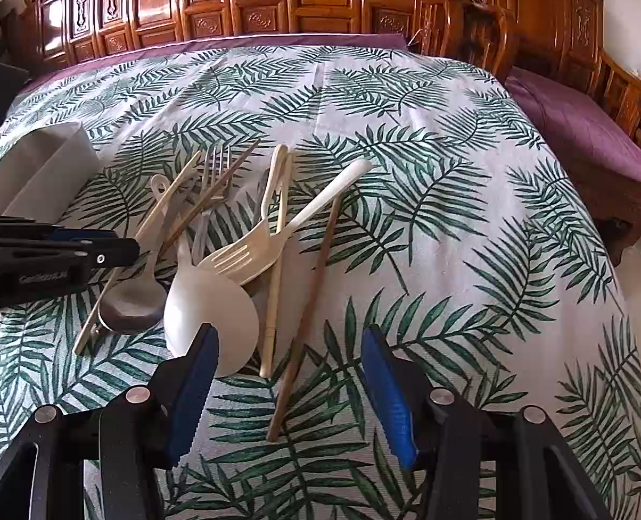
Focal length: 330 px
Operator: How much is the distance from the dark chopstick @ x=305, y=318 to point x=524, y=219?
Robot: Roughly 20.5 cm.
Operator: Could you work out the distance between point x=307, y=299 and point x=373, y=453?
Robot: Around 9.7 cm.
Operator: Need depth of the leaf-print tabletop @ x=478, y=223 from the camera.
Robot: I'd estimate 23.9 cm.
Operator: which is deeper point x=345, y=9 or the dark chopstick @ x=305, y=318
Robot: The more distant is point x=345, y=9.
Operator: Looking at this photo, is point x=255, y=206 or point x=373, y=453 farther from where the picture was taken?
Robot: That's point x=255, y=206.
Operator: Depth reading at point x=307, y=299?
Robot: 19.5 cm.
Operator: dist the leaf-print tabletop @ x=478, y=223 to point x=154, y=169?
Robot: ~29.3 cm
